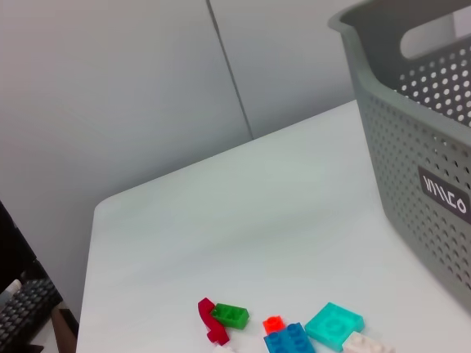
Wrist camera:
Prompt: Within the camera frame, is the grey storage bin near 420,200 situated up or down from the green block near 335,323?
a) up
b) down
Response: a) up

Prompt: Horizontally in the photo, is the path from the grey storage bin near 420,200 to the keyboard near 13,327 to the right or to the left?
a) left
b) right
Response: a) left

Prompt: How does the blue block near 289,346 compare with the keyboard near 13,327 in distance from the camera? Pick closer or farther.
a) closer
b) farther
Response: a) closer

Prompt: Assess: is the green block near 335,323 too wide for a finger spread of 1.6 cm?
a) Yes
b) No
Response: a) Yes

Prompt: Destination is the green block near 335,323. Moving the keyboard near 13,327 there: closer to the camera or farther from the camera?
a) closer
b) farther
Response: a) closer

